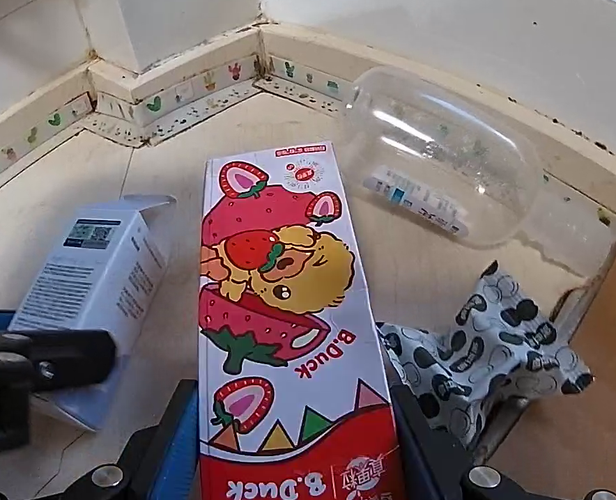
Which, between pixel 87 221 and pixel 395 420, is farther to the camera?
pixel 87 221

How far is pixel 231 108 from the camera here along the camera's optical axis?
0.856ft

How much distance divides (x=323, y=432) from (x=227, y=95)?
23.5 cm

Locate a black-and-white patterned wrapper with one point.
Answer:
(485, 349)

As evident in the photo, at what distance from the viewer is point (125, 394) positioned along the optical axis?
5.96 inches

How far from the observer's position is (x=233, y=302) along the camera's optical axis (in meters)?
0.111

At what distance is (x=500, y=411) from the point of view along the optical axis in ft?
0.416

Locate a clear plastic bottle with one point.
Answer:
(443, 161)

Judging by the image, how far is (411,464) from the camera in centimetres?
7.8

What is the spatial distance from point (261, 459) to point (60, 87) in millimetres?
286

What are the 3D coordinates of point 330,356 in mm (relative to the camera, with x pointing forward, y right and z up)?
(99, 5, -25)

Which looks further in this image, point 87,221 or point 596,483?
point 87,221

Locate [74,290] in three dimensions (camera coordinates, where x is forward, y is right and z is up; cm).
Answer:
(14.3, -8.6, -1.4)

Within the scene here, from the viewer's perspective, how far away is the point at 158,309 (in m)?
0.175

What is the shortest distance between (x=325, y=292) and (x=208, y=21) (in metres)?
0.220

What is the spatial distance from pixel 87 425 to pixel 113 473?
0.084 m

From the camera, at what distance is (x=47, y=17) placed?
0.752ft

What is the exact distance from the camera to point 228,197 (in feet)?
0.448

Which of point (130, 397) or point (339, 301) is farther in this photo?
point (130, 397)
